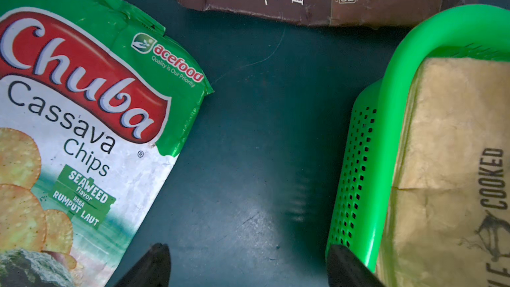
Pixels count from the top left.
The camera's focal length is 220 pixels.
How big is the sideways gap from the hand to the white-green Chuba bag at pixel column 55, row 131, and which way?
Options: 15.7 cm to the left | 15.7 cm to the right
15.7 cm to the left

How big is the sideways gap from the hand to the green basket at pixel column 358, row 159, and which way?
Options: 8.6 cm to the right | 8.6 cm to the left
8.6 cm to the right

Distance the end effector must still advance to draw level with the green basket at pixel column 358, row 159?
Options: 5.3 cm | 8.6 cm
8.6 cm

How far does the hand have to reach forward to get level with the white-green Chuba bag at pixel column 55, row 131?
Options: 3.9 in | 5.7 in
3.9 in

